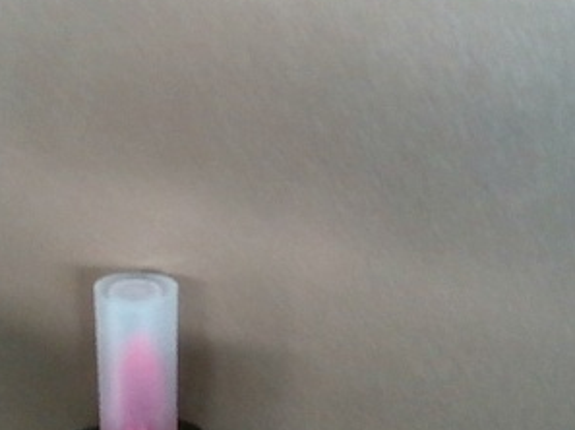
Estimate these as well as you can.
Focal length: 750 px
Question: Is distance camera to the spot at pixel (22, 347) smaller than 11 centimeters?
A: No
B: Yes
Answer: A: No

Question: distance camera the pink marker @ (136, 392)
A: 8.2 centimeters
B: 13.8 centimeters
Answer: B: 13.8 centimeters

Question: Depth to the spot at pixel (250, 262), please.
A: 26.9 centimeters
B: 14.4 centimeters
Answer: B: 14.4 centimeters

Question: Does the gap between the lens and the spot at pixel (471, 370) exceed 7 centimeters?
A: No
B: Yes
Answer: B: Yes

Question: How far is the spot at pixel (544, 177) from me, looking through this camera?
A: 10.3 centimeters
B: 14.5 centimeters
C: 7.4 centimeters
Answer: B: 14.5 centimeters

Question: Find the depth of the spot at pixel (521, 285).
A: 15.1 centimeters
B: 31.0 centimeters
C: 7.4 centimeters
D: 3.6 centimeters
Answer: A: 15.1 centimeters

